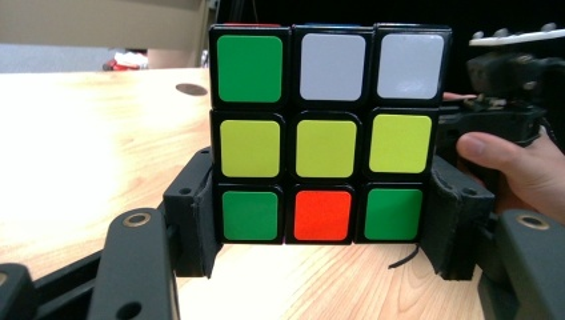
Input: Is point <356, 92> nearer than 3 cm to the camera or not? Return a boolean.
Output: False
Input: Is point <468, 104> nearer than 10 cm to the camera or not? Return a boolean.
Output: False
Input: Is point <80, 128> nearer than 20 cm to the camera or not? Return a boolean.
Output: False
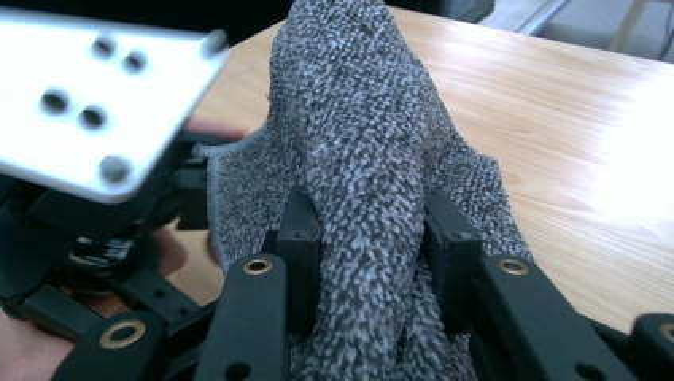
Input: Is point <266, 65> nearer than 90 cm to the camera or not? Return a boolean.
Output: True
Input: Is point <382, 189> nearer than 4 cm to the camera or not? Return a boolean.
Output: False
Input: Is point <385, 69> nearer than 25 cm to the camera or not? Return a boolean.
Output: True
